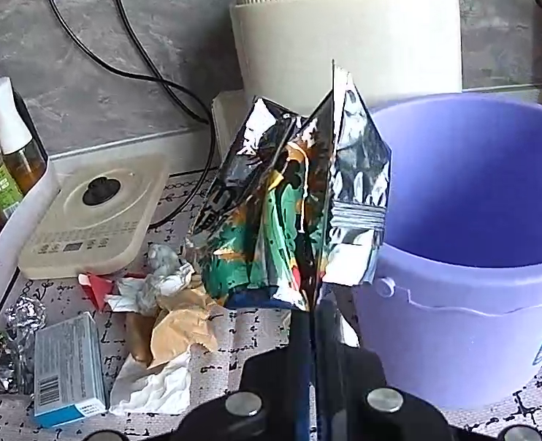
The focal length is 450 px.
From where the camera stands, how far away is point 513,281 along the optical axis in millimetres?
168

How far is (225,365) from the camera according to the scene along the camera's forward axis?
1.190 ft

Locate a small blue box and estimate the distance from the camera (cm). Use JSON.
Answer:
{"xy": [69, 371], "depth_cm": 35.4}

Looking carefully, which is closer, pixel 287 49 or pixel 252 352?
pixel 287 49

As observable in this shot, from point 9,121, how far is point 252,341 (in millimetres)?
463

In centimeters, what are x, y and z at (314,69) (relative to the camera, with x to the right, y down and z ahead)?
(3.3, -11.8, 33.8)

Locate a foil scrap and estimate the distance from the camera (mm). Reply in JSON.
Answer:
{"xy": [25, 319], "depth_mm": 415}

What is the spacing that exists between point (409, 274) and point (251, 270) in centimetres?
10.0

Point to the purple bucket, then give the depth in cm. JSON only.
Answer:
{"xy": [495, 282], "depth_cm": 17.1}

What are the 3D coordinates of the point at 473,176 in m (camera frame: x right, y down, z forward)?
(0.161, -0.034, 0.332)

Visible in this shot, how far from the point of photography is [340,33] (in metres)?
0.315

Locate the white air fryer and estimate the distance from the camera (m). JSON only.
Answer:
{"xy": [341, 25], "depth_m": 0.310}

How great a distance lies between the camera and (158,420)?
331 millimetres

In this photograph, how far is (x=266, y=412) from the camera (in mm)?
78

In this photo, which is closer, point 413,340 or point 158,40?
point 413,340

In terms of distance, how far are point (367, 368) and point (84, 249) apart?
1.507ft

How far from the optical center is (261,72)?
1.185 ft

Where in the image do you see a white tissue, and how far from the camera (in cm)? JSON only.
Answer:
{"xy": [150, 390], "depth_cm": 33.6}

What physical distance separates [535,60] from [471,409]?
50.0 centimetres

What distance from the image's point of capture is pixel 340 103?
4.61 inches

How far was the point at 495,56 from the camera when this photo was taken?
53.6 cm

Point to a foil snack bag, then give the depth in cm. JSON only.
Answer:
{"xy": [296, 201], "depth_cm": 11.8}

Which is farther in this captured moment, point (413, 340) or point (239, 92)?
point (239, 92)
